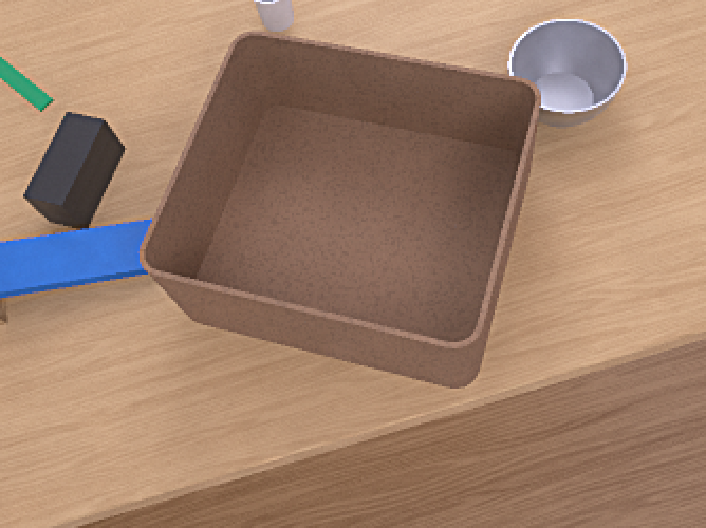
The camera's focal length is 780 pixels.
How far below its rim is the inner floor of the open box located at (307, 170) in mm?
103 millimetres.
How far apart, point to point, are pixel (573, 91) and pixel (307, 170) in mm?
266 millimetres.
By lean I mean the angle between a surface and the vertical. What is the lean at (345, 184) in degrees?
90 deg.
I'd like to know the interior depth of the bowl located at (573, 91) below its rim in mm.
51 millimetres.
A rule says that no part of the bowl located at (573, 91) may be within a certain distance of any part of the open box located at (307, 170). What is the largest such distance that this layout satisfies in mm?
17 millimetres.
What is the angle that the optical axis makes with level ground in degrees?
64 deg.
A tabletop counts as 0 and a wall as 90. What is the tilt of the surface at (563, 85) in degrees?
0 deg.
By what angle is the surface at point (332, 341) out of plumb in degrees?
0 deg.
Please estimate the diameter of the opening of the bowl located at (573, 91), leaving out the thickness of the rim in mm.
99 millimetres.
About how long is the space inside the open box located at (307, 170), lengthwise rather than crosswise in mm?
263 millimetres.
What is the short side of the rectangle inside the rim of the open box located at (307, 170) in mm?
230 millimetres.
